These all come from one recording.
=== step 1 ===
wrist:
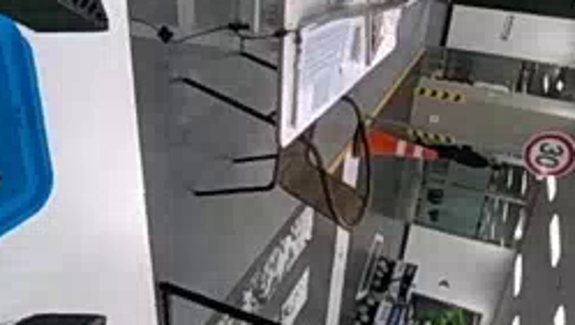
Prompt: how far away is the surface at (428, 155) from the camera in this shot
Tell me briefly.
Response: It's 5.11 meters away.

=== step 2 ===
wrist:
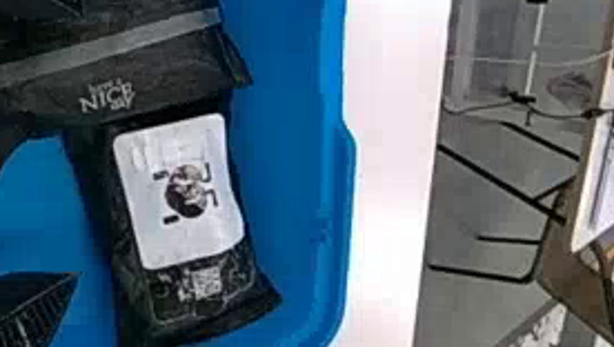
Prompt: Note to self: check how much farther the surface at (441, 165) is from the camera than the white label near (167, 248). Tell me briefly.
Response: Something like 1.72 meters.

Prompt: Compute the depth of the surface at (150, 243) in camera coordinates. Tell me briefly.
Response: Looks like 0.22 meters.

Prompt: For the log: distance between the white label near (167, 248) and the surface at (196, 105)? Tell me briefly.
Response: That's roughly 0.07 meters.

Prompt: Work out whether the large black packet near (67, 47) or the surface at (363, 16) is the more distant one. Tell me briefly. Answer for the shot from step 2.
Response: It's the surface at (363, 16).

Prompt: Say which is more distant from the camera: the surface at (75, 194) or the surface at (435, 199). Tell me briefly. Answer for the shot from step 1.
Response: That's the surface at (435, 199).

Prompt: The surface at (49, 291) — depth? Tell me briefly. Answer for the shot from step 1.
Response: Its depth is about 0.49 meters.

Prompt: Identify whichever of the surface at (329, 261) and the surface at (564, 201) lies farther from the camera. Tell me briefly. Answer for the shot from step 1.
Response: The more distant is the surface at (564, 201).

